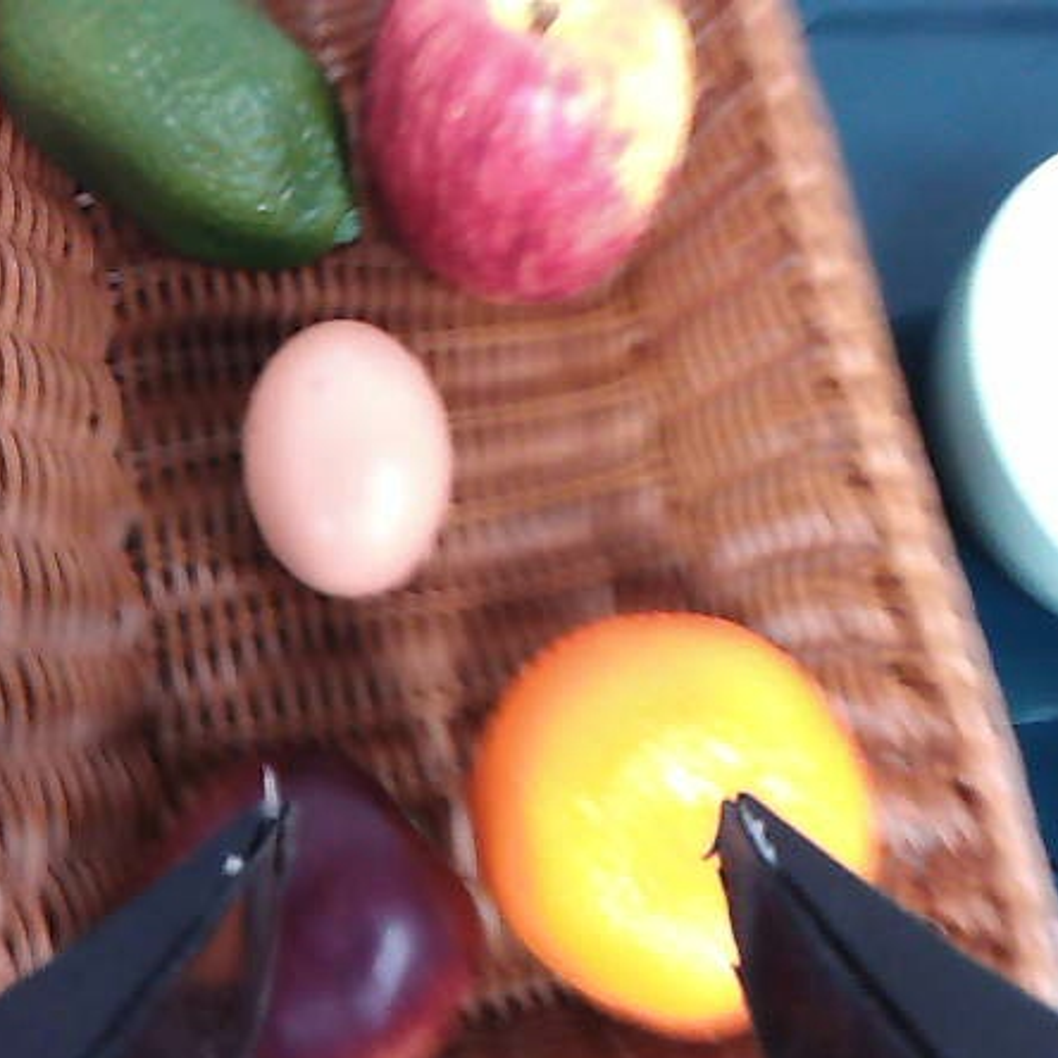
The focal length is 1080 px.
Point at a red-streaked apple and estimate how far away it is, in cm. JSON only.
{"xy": [525, 120], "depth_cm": 21.2}
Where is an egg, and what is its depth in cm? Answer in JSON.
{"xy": [346, 430], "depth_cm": 22.0}
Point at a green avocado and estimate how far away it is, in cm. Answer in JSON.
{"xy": [182, 108], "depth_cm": 21.8}
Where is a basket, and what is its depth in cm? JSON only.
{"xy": [689, 434], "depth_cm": 26.7}
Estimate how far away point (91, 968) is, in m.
0.089
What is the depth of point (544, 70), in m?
0.211
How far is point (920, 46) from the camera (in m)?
0.332
